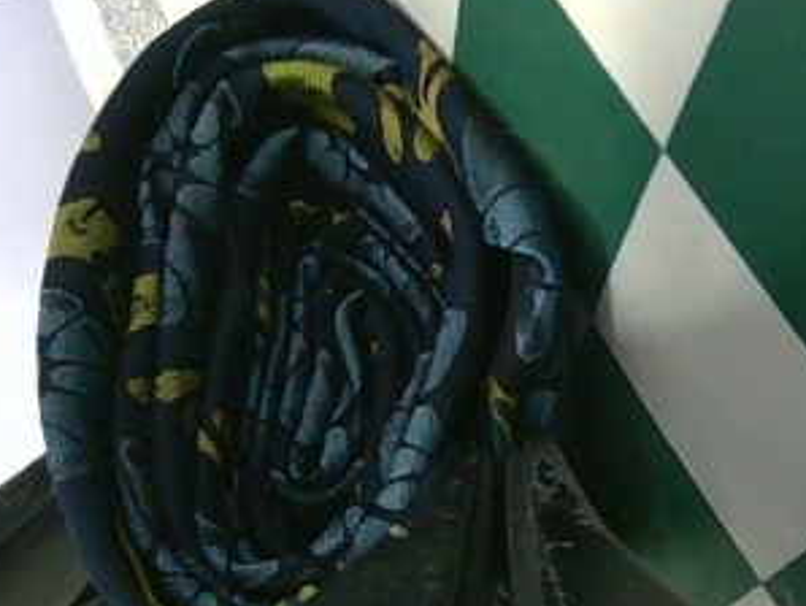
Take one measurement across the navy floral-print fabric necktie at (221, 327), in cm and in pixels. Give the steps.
Physical size: about 7.3 cm
Edge pixels: (49, 455), (499, 123)
Size in the image = sqrt((499 - 49)^2 + (455 - 123)^2) = 559 px
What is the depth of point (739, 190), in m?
0.104
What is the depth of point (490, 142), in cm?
13.9
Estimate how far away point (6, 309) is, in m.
0.777
